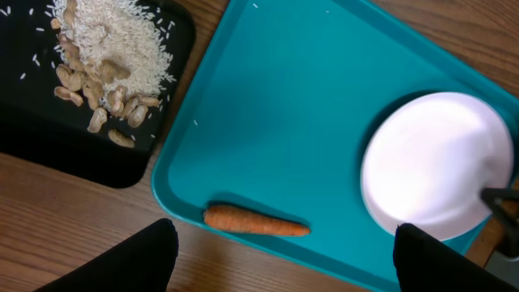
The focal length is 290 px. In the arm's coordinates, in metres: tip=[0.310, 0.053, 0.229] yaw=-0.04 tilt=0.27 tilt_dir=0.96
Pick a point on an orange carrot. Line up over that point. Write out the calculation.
Orange carrot: pixel (229, 219)
Where the gripper would land: (254, 113)
Error right in the image ≈ -0.031 m
Error up in the image ≈ -0.117 m
Image right, in the arm's axes = (cos(yaw), sin(yaw)) = (cos(-0.04), sin(-0.04)) = (0.999, -0.040)
Image up, in the arm's axes = (-sin(yaw), cos(yaw)) = (0.040, 0.999)
Move = error right × image right + error up × image up = -0.031 × (0.999, -0.040) + (-0.117) × (0.040, 0.999) = (-0.036, -0.116) m
Goal = tip + move = (0.310, 0.053) + (-0.036, -0.116) = (0.274, -0.063) m
Length of the move = √((-0.036)² + (-0.116)²) = 0.121 m
Lined up to begin with (within 0.02 m)? 0.121 ≥ 0.02, so no
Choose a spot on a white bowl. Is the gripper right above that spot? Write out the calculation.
White bowl: pixel (439, 154)
Where the gripper would land: (254, 113)
Error right in the image ≈ 0.229 m
Error up in the image ≈ -0.055 m
Image right, in the arm's axes = (cos(yaw), sin(yaw)) = (cos(-0.04), sin(-0.04)) = (0.999, -0.040)
Image up, in the arm's axes = (-sin(yaw), cos(yaw)) = (0.040, 0.999)
Move = error right × image right + error up × image up = 0.229 × (0.999, -0.040) + (-0.055) × (0.040, 0.999) = (0.227, -0.064) m
Goal = tip + move = (0.310, 0.053) + (0.227, -0.064) = (0.537, -0.011) m
Length of the move = √(0.227² + (-0.064)²) = 0.236 m
Lined up (within 0.02 m)? 0.236 ≥ 0.02, so no
